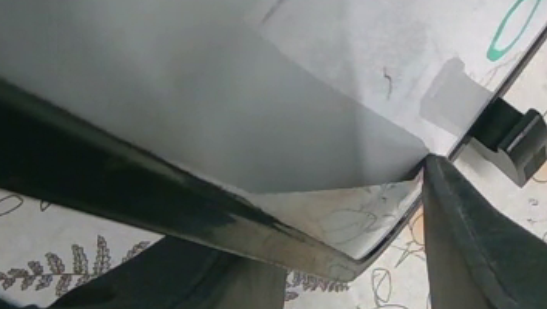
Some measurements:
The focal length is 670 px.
(1) Can you tell if point (206, 210) is closer to the camera than point (2, 196)?
Solution: yes
(2) Can you tell if point (516, 132) is closer to the camera than point (501, 246)?
Solution: no
(3) Can you tell if point (47, 235) is closer to the camera than point (326, 85)?
Solution: no
